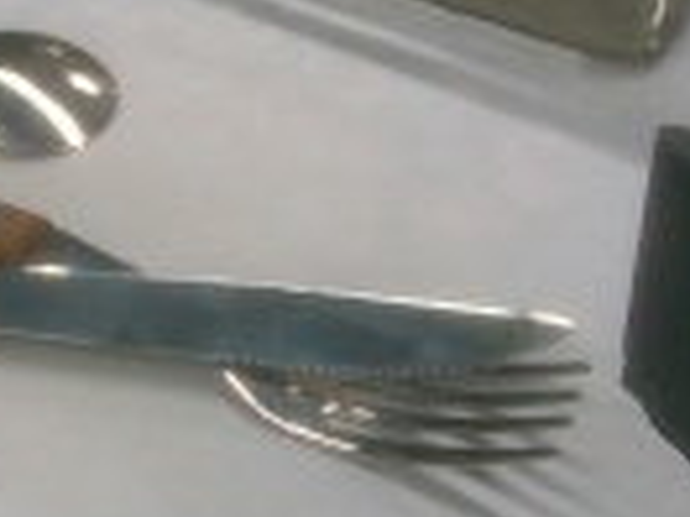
Along the camera's viewing axis, pixel x=290, y=258 is 9 inches out.
In the real scene, pixel x=436, y=284 and pixel x=18, y=164 are separated by 4 inches, point to point.
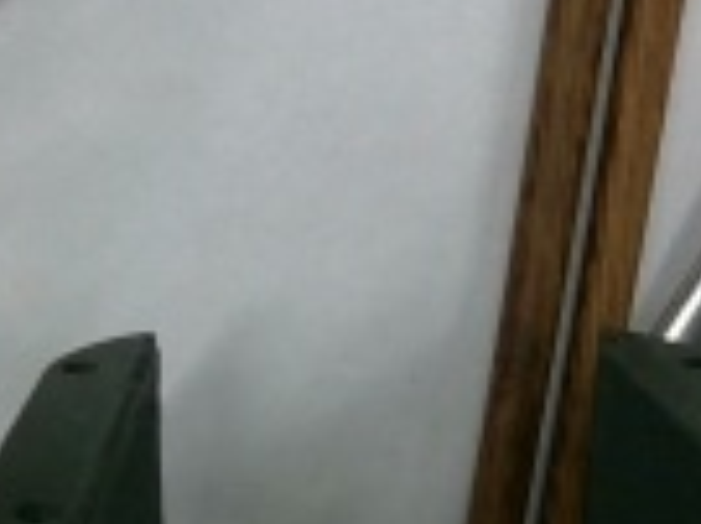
Along the camera's viewing axis, pixel x=366, y=106 is 5 inches out.
In the real scene, pixel x=80, y=116 and pixel x=516, y=54 are separated by 2 inches, point to point.
